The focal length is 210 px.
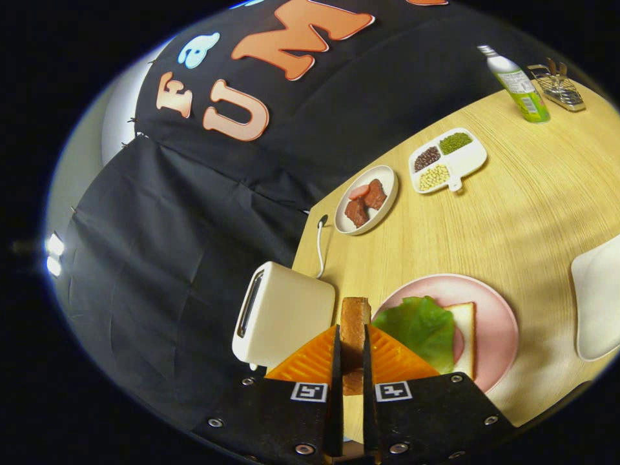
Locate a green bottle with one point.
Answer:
(518,84)

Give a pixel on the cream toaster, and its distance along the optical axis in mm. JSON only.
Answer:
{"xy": [285, 314], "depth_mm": 324}

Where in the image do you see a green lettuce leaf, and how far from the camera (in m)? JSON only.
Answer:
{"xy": [418, 326], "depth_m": 0.193}

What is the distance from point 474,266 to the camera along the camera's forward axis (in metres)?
0.20

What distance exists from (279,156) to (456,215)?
799mm

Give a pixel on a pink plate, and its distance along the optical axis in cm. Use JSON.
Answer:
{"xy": [494, 323], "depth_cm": 12.9}

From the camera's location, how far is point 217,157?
3.183 ft

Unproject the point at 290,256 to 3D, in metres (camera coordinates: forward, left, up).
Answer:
(1.136, 0.105, -0.148)

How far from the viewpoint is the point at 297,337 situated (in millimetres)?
317

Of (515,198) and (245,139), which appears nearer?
(515,198)

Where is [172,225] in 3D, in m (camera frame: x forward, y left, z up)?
(0.891, 0.690, 0.049)

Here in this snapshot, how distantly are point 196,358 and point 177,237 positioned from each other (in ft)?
2.09

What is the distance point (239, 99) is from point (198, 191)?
611 millimetres

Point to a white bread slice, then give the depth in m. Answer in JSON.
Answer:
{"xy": [464, 323], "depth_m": 0.155}

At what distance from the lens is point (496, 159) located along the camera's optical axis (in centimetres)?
21.3

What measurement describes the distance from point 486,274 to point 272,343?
325 mm

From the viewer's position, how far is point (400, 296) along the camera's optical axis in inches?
9.76

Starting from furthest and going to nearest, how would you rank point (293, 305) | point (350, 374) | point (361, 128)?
point (361, 128)
point (293, 305)
point (350, 374)

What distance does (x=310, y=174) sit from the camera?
3.067 feet

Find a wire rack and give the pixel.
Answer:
[558, 87]

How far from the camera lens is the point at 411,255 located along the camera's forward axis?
300mm

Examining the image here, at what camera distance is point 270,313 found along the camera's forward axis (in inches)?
12.27

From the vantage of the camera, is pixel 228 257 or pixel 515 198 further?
pixel 228 257
